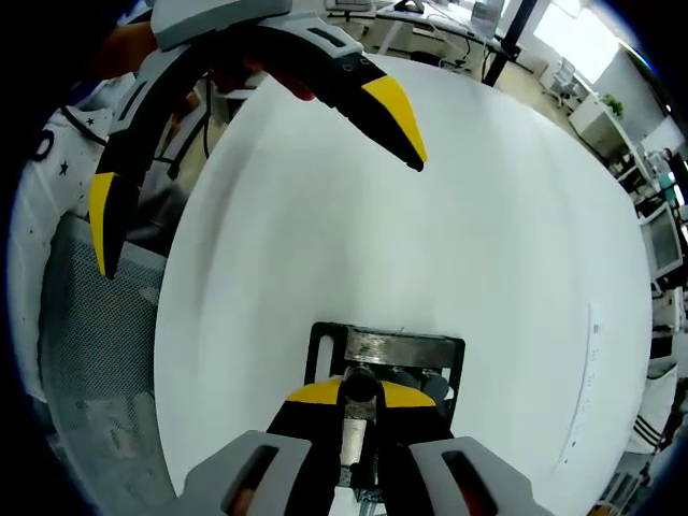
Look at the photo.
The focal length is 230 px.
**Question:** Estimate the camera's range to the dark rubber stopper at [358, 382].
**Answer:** 109mm

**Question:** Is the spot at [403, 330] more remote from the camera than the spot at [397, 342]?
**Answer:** Yes

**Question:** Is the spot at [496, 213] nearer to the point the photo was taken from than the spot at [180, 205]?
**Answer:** Yes

